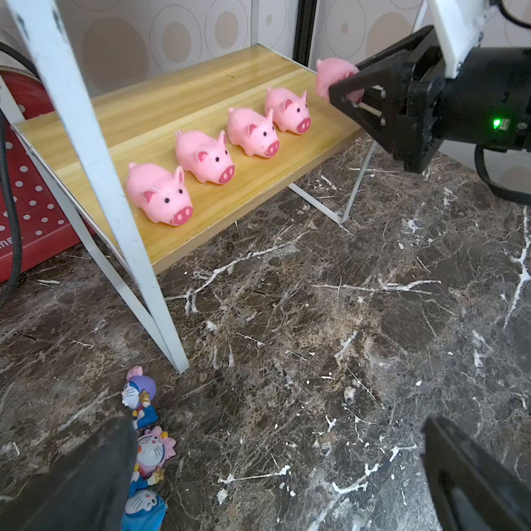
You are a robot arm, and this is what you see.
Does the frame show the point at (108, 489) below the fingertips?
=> Yes.
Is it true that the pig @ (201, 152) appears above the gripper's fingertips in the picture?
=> Yes.
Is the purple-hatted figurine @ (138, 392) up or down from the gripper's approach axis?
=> Down.
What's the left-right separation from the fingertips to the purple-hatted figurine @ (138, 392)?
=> 12.5 cm to the left.
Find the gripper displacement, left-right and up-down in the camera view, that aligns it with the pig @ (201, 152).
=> 5.4 cm to the left and 5.5 cm up.
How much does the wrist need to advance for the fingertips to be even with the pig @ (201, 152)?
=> 16.2 cm.
